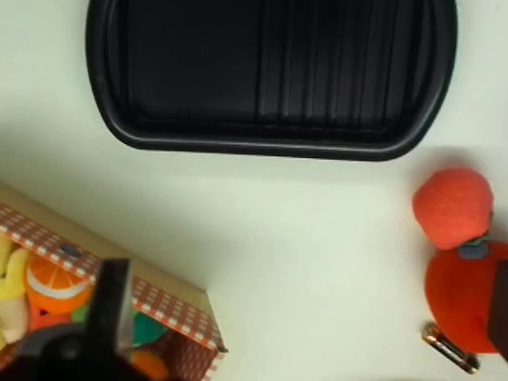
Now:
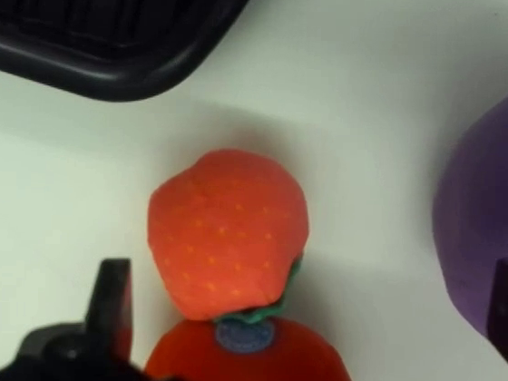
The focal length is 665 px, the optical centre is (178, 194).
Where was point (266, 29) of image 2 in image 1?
[449, 107]
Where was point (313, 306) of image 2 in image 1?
[505, 230]
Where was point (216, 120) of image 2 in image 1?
[433, 153]
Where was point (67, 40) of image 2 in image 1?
[357, 137]
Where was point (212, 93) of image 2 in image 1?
[430, 142]
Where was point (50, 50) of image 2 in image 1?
[354, 146]
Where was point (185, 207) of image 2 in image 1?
[432, 199]
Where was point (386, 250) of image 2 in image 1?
out of view
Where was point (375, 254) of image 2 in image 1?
out of view
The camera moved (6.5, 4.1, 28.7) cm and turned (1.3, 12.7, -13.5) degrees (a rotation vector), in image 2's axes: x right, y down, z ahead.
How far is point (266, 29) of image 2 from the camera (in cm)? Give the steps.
In image 1: (449, 107)
Lens distortion: small
With the camera's turn undone = (449, 107) rotated by (-1.3, -12.7, 13.5) degrees = (300, 172)
Shift in y = 172 - 29 = 143 px
Pixels from centre = 172 - 194 = -22 px
Depth = (focal length * move down - pixels from centre * move ahead) / shift = (665 * 4.1 - (-22) * 28.7) / 143 = (2726.5 - (-631.4)) / 143 = 3357.9 / 143 = 23.5 cm
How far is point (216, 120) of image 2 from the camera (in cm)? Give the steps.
In image 1: (433, 153)
Lens distortion: small
With the camera's turn undone = (433, 153) rotated by (-1.3, -12.7, 13.5) degrees = (277, 210)
Shift in y = 210 - 120 = 90 px
Pixels from centre = 210 - 194 = 16 px
Depth = (focal length * move down - pixels from centre * move ahead) / shift = (665 * 4.1 - 16 * 28.7) / 90 = (2726.5 - 459.2) / 90 = 2267.3 / 90 = 25.2 cm
